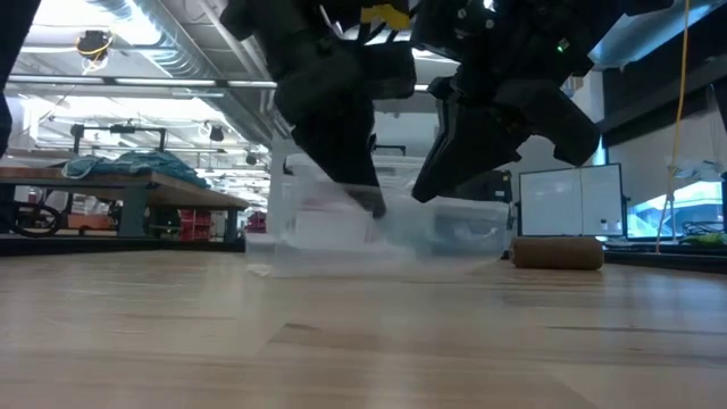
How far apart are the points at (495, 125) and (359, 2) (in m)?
0.155
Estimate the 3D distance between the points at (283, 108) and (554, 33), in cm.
17.8
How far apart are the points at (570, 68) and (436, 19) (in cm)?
10.0
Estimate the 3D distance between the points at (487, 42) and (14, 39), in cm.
46.9
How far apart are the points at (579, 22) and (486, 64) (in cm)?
6.1
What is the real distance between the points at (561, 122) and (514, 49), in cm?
7.4
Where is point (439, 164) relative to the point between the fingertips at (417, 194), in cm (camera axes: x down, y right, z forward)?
-2.2, 1.3, -2.1
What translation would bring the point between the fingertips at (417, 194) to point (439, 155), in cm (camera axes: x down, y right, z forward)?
-2.9, 1.3, -2.1
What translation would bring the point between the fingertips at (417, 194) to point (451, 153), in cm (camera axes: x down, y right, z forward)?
-2.9, 2.1, -2.4
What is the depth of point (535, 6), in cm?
24.4
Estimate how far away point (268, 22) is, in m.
0.297
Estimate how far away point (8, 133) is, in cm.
39.5
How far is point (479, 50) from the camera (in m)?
0.239
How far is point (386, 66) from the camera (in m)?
0.291
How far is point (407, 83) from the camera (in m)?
0.313
